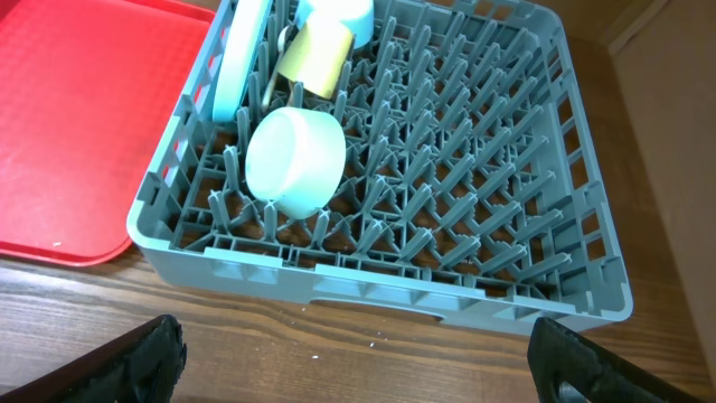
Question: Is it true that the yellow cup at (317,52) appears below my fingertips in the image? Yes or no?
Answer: no

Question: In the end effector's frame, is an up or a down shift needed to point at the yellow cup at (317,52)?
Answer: up

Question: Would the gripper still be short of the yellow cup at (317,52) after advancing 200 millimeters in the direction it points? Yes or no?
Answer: yes

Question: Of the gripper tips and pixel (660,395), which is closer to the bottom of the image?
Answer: pixel (660,395)

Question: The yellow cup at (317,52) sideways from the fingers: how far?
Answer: 46 millimeters left

